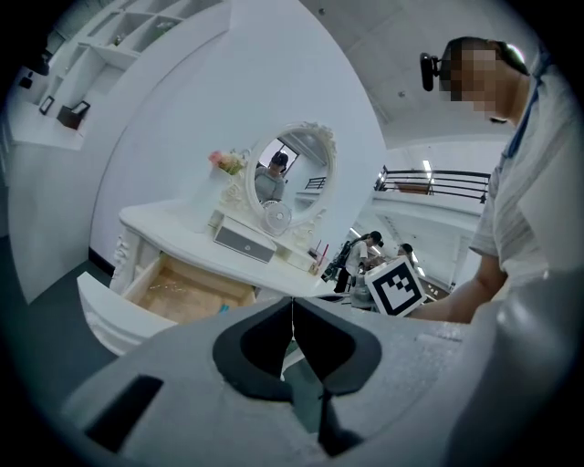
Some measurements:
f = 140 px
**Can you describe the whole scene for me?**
A white dressing table with an ornate oval mirror stands against a pale wall, and one of its drawers is pulled open. A person wearing a head-mounted device is close by on the right, with other people and a railing in the background. Dark gripper jaws reach in from the bottom of the view.

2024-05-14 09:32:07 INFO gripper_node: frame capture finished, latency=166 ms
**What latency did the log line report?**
The log line reported a latency of 166 ms.

**Give me the depth of point (277, 268). I need it in millimeters. Digits only.**
611

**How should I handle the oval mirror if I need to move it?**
Gently, with both hands on its frame.

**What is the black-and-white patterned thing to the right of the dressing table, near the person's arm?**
It is a white panel with a black-and-white square marker printed on it.

